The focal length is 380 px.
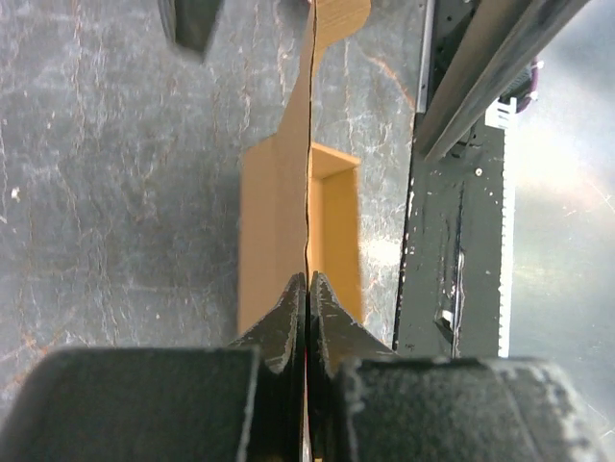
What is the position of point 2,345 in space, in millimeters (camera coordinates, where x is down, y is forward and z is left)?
(88, 291, 243)

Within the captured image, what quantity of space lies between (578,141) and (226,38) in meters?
0.435

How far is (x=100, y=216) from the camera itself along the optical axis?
12.74 inches

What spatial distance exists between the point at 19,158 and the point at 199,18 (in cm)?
32.3

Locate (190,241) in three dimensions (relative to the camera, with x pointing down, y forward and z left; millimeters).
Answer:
(8, 338, 110)

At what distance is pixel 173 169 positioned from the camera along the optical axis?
34.4 cm

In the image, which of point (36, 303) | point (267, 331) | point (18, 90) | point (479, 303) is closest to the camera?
point (267, 331)

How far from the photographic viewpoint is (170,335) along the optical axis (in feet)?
1.052

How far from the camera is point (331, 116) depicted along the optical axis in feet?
1.284

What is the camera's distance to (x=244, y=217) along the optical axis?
310mm

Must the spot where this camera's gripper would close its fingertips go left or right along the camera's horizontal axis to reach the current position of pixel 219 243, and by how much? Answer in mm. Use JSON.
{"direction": "left", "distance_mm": 83}

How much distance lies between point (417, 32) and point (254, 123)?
0.754 ft

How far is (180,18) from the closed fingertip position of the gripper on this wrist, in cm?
9.9

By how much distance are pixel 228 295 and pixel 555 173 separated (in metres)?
0.402

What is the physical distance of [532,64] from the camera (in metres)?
0.455

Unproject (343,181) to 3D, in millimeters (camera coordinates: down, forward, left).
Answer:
(-45, 340, -27)

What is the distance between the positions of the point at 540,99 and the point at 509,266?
0.711 feet

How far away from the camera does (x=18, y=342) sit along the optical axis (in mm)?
294

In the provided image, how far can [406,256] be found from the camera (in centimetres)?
38.4

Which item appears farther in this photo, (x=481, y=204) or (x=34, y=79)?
(x=481, y=204)

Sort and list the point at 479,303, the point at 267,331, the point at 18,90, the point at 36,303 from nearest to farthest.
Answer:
the point at 267,331 → the point at 36,303 → the point at 18,90 → the point at 479,303

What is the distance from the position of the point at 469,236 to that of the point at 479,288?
0.056 meters

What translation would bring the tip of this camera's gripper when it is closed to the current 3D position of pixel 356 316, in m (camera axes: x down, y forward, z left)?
(0.051, 0.164, -0.038)

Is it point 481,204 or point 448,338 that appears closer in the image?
point 448,338

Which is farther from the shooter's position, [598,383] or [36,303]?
[598,383]

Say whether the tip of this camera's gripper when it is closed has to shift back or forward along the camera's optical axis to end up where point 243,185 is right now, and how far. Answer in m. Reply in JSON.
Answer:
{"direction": "forward", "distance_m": 0.167}

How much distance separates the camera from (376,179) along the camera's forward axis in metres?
0.392
